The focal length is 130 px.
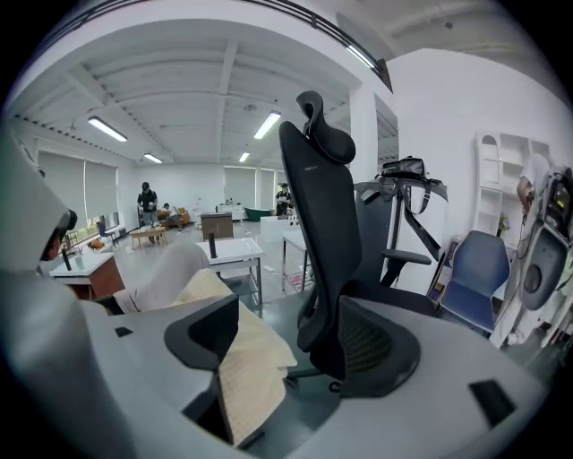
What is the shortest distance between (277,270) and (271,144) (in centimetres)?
373.9

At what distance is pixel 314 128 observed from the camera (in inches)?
10.10

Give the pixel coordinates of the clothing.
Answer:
(251,376)

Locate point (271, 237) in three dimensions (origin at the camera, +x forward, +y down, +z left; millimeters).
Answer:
(3561, 172, 418)

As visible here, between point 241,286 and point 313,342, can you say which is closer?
point 313,342

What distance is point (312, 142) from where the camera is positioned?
30.2 cm

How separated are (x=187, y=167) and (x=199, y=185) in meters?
0.880

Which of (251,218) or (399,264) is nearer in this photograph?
(399,264)

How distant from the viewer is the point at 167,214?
4.236 metres

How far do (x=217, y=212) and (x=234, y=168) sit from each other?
269.5 centimetres

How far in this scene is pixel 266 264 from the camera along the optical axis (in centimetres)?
242.4

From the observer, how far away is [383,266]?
0.755 metres

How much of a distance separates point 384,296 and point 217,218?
347.8cm

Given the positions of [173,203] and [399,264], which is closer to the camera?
[399,264]

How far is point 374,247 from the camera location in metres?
0.804

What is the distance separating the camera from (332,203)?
0.337 m

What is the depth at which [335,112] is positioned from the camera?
1937 millimetres

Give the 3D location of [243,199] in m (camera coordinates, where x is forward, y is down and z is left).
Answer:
(5.465, -1.316, 1.872)
